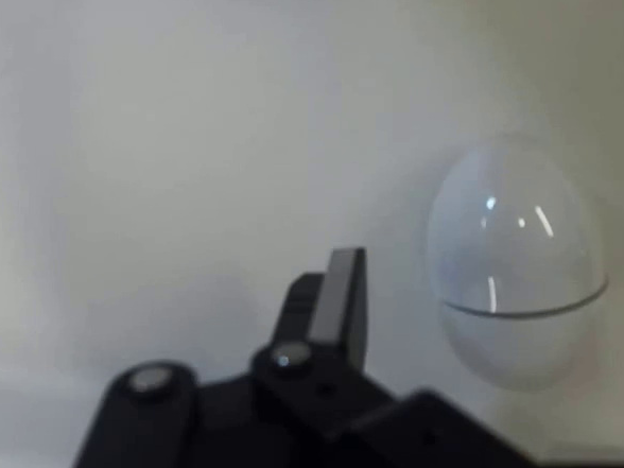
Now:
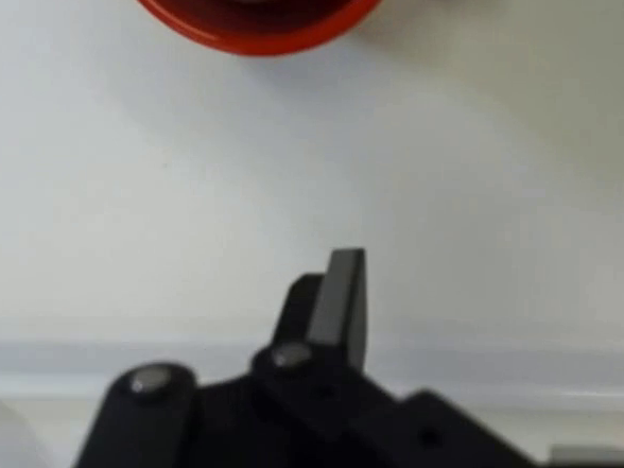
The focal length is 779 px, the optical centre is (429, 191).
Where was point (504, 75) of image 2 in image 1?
out of view
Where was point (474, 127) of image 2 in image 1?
[451, 70]
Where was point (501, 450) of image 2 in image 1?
on the gripper
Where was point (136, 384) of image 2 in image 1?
on the gripper
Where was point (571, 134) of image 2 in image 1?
[601, 116]
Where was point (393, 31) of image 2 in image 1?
out of view
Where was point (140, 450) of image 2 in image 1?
on the gripper
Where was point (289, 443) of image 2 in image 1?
on the gripper
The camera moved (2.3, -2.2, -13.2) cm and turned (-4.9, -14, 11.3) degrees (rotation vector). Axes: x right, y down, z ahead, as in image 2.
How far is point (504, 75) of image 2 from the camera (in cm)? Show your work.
Same point in image 1: out of view, so can't triangulate
Depth ≈ 29.3 cm
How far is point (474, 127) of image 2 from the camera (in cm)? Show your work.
Same point in image 1: (451, 70)
Lens distortion: small
Corrected for the turn = (451, 70) rotated by (4.9, 14, -11.3) degrees = (615, -26)
Parallax in y = -26 - 127 = -153 px
Pixels from centre = -26 - 191 = -217 px
Depth = (focal length × move down - pixels from centre × move ahead) / parallax = (779 × (-2.2) - (-217) × (-13.2)) / (-153) = (-1713.8 - 2864.4) / (-153) = -4578.2 / (-153) = 29.9 cm
